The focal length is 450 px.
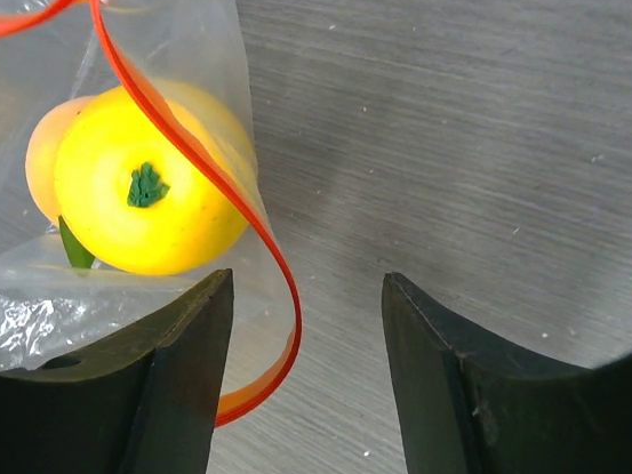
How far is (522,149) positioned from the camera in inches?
8.58

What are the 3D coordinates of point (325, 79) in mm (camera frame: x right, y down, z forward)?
(5, -91, 258)

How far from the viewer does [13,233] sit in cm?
35.9

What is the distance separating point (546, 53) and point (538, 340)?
0.455 feet

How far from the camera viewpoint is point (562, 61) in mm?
212

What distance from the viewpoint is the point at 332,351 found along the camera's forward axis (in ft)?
0.831

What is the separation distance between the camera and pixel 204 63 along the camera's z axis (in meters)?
0.286

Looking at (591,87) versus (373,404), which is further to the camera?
(373,404)

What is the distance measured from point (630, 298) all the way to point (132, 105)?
223 mm

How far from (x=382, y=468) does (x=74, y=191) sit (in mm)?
203

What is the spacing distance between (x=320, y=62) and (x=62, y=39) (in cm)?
22.3

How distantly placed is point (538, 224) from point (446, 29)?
0.112m

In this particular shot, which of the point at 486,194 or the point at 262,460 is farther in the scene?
the point at 262,460

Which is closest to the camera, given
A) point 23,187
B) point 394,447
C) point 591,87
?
point 591,87

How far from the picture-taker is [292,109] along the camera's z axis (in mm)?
266

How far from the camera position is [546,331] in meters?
0.213

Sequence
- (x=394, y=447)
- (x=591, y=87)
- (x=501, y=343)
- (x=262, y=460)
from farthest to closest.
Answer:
(x=262, y=460) > (x=394, y=447) > (x=591, y=87) > (x=501, y=343)

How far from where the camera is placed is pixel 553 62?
0.700 feet

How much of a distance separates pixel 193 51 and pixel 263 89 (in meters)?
0.059

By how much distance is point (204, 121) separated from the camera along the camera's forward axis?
16.3cm

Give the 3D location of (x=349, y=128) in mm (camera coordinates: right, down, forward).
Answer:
(19, -61, 252)

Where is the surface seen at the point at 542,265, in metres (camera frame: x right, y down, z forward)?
(0.108, 0.014, 0.214)

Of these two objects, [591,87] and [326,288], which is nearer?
[591,87]
